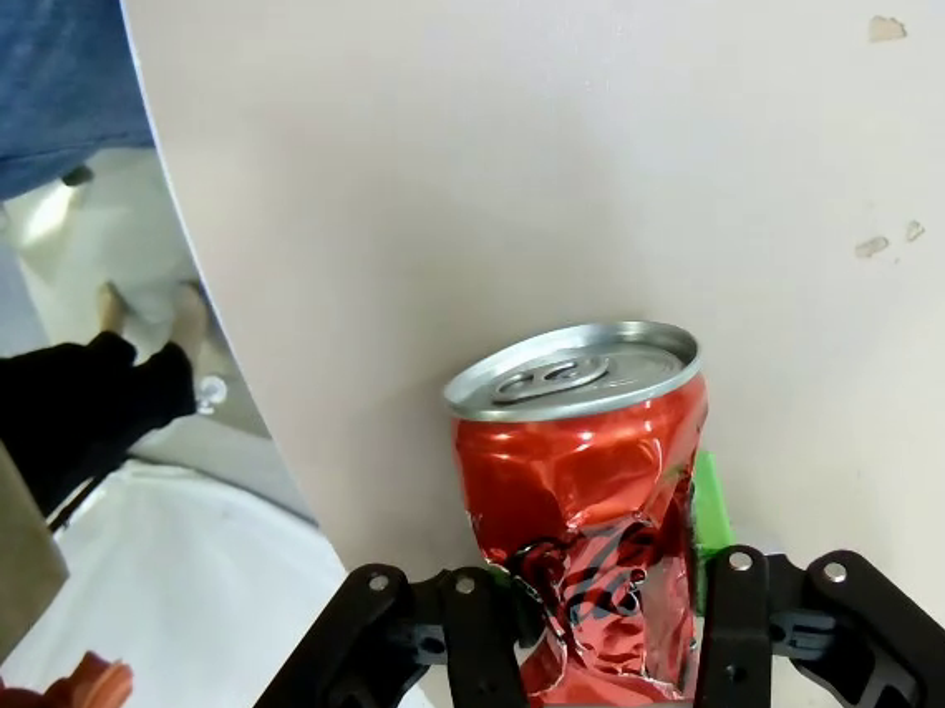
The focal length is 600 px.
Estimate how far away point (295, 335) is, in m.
0.15
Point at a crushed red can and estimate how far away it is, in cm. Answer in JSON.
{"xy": [581, 421], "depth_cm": 10.6}
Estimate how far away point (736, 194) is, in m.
0.14
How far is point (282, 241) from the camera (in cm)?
13.9
